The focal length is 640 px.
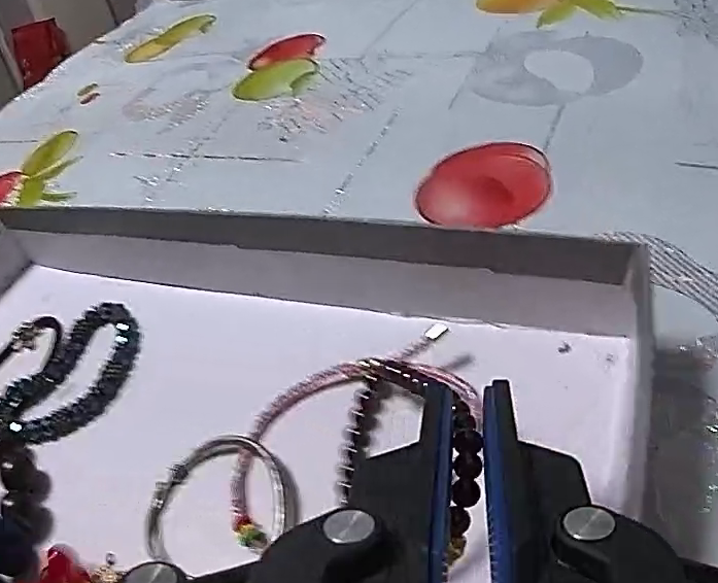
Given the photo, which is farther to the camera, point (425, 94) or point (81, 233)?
point (425, 94)

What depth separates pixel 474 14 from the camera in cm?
37.9

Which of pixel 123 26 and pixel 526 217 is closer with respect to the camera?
pixel 526 217

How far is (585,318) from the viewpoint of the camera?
0.565 feet

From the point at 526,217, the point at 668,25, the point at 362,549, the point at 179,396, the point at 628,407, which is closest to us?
the point at 362,549

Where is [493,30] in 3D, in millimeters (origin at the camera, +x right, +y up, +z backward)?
(79, 159, -356)

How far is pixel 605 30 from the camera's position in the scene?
32.4cm

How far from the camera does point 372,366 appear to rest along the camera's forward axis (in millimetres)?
193

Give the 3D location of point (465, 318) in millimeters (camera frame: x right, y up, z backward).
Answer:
(32, -8, -192)

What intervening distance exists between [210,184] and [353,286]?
13.6cm

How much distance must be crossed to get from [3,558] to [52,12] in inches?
97.30

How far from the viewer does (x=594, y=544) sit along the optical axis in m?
0.074

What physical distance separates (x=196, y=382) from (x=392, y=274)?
0.077 meters

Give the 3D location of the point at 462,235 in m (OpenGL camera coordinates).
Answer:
(0.028, 0.015, -0.173)

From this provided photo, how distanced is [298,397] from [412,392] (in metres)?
0.036

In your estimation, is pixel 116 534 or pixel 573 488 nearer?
pixel 573 488

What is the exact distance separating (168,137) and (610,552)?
1.140ft

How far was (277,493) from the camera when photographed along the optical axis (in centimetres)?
17.1

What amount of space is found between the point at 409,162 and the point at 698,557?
20.1 centimetres

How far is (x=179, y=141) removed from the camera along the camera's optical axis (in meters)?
0.353

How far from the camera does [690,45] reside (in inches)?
11.47

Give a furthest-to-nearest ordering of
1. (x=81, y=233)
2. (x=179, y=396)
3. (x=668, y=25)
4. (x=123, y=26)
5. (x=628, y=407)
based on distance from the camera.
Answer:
(x=123, y=26) → (x=668, y=25) → (x=81, y=233) → (x=179, y=396) → (x=628, y=407)

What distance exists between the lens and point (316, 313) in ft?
0.706
